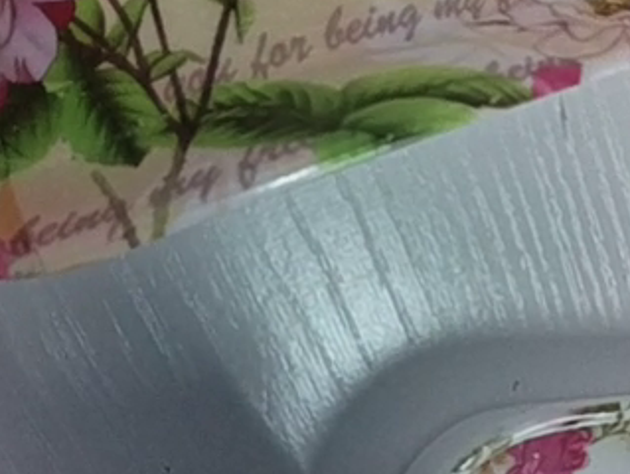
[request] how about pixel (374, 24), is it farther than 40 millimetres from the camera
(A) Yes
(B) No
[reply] A
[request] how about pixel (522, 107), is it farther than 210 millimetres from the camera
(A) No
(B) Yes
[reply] A
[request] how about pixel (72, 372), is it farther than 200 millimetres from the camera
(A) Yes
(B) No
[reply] B
